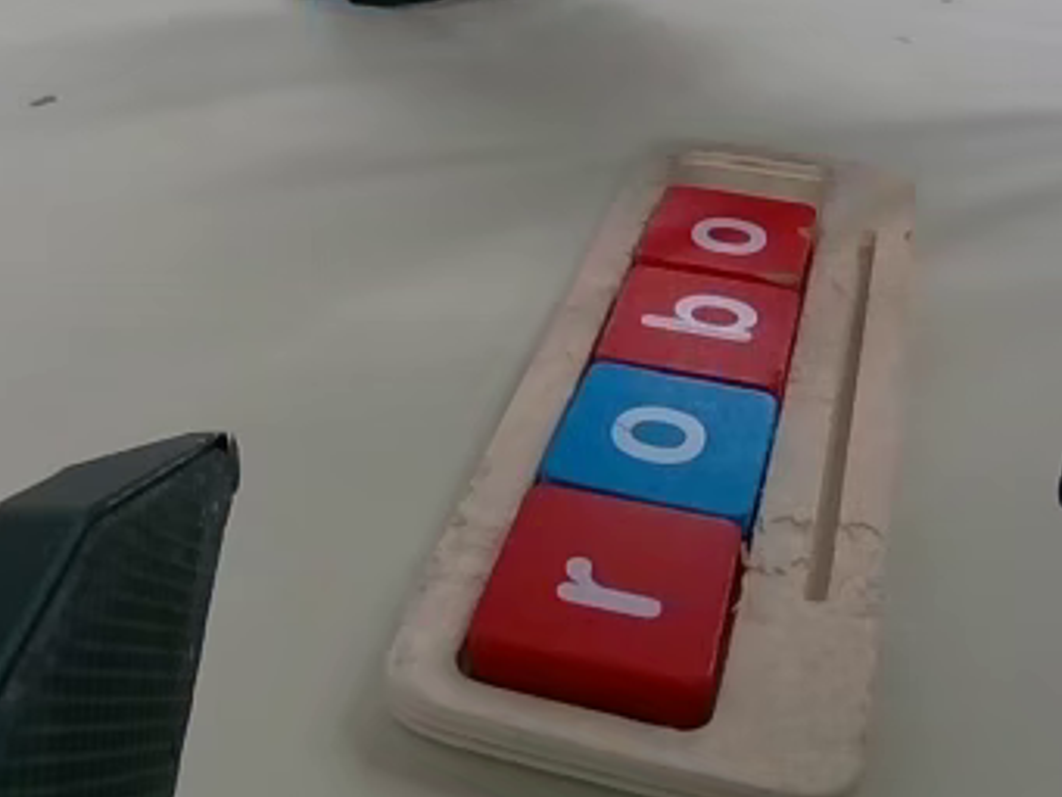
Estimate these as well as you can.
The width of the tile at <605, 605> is 32 millimetres.
